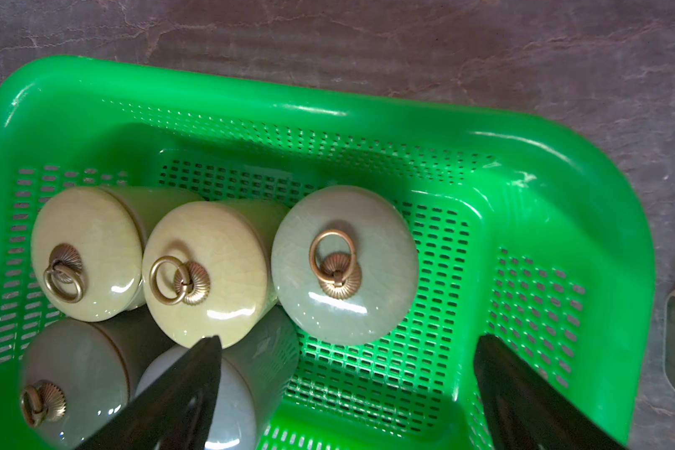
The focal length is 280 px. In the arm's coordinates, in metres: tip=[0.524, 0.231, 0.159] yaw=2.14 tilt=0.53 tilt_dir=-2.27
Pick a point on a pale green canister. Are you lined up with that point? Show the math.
Pale green canister: at (345, 265)
Going straight down, the gripper lands at: (361, 305)
Error right in the image ≈ -0.008 m
Error up in the image ≈ 0.019 m
Image right, in the arm's axes = (cos(yaw), sin(yaw)) = (cos(2.14), sin(2.14)) = (-0.539, 0.842)
Image up, in the arm's axes = (-sin(yaw), cos(yaw)) = (-0.842, -0.539)
Move = error right * image right + error up * image up = -0.008 * (-0.539, 0.842) + 0.019 * (-0.842, -0.539) = (-0.012, -0.017) m
New position = tip + move = (0.524, 0.231) + (-0.012, -0.017) = (0.512, 0.214) m
Distance to move = sqrt((-0.012)^2 + (-0.017)^2) = 0.021 m
Lined up (within 0.02 m)? 0.021 >= 0.02, so no
